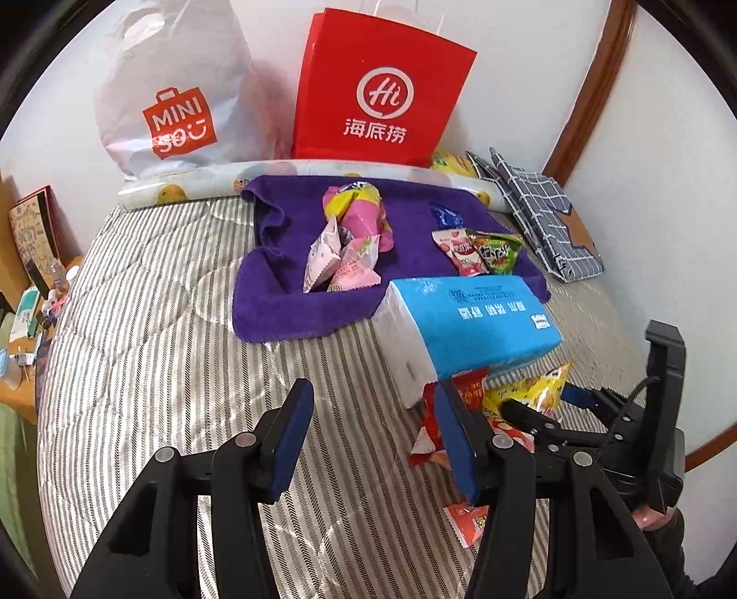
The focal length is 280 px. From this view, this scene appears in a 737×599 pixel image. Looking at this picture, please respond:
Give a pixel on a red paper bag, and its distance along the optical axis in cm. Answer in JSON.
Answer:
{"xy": [383, 92], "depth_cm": 31.4}

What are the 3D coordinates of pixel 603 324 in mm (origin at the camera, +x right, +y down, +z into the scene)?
(402, 18, 377)

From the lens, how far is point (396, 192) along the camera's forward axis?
1.257 ft

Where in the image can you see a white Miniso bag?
(171, 106)

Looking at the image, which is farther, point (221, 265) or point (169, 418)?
point (221, 265)

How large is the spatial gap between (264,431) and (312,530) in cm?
11.6

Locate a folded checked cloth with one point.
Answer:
(544,217)

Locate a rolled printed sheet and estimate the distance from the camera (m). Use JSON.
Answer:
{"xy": [184, 184], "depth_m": 0.271}

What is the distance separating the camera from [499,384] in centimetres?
24.5

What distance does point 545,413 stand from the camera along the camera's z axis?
189 mm

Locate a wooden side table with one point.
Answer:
(26, 392)

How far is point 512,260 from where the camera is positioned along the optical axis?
12.15 inches

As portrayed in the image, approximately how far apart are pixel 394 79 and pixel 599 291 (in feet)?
1.77

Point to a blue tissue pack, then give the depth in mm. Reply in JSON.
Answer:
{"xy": [465, 323], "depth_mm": 198}

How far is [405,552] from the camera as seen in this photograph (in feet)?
0.46

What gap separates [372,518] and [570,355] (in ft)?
1.01

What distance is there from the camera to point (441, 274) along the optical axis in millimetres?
315

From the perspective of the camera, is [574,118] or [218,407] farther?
[574,118]

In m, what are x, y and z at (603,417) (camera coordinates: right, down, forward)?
(0.206, 0.093, 0.180)

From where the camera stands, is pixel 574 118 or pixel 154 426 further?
pixel 574 118

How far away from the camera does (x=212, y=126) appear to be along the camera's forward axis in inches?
9.85

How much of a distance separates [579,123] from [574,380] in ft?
2.32

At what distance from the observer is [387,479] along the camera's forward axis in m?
0.17
